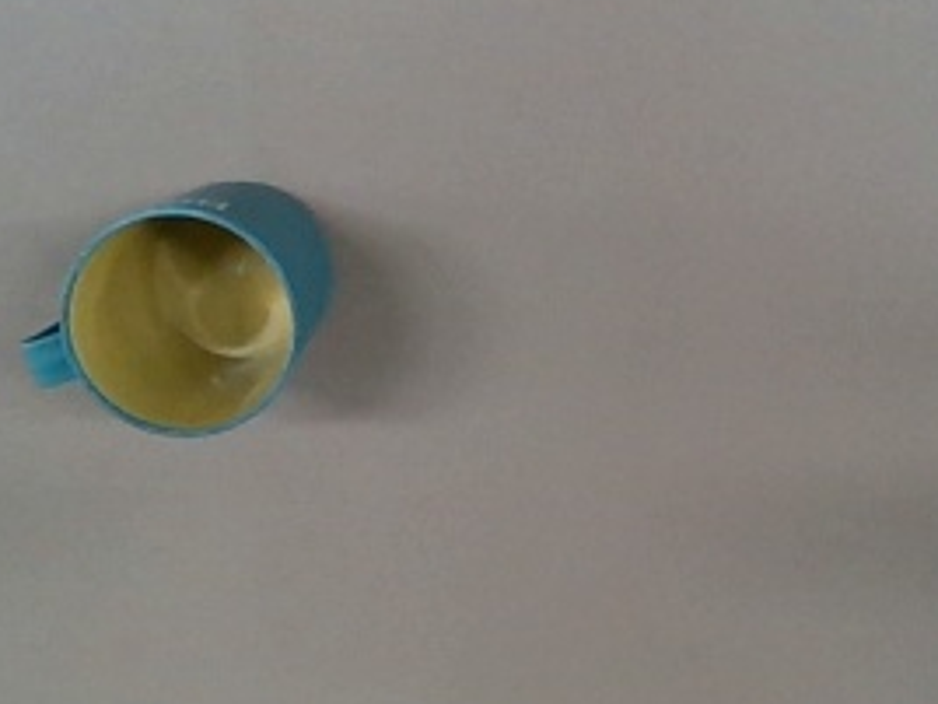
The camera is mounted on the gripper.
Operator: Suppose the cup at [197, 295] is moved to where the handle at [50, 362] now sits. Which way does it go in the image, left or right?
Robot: left
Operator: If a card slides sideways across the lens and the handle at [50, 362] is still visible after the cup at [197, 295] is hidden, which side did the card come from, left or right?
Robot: right
